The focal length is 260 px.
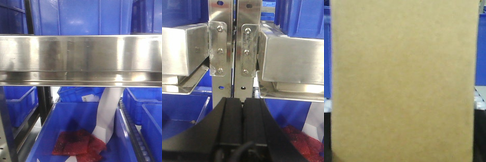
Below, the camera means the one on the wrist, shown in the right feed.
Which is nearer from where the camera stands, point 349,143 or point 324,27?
point 349,143

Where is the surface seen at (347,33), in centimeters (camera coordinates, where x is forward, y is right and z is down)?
(8.2, -1.9, -1.5)

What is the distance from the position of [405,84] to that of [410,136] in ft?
0.06

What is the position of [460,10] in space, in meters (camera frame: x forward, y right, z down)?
(0.080, 0.018, -0.022)

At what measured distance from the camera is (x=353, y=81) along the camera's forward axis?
85 mm

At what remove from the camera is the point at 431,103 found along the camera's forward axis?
3.41 inches

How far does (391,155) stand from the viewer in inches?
3.53

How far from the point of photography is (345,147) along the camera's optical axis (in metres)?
0.09

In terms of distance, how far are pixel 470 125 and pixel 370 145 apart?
0.03m

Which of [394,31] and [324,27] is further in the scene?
[324,27]

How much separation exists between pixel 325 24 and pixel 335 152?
0.43 metres

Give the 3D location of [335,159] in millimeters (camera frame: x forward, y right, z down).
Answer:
(90, -23, 26)

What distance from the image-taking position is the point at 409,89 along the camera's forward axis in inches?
3.42

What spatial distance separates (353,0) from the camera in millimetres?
81

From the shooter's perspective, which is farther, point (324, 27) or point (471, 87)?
point (324, 27)

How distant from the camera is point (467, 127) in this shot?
87mm

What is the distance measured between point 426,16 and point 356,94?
0.113ft

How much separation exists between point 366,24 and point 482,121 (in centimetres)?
6.4

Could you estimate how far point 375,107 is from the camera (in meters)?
0.09

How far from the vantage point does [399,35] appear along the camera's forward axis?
8.5 cm
